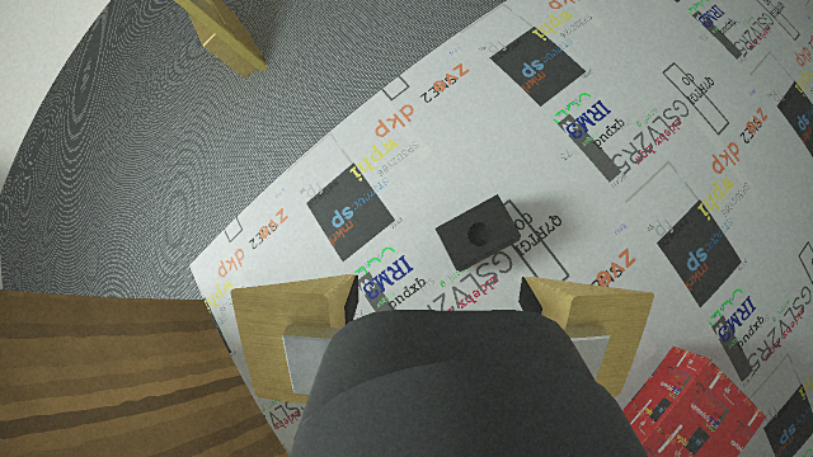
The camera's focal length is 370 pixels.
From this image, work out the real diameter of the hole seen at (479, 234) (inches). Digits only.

1

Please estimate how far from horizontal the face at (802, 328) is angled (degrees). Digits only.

0

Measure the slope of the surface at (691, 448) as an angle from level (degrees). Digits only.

0

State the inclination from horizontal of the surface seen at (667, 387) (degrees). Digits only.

90

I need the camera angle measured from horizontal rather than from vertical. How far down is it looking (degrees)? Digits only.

72

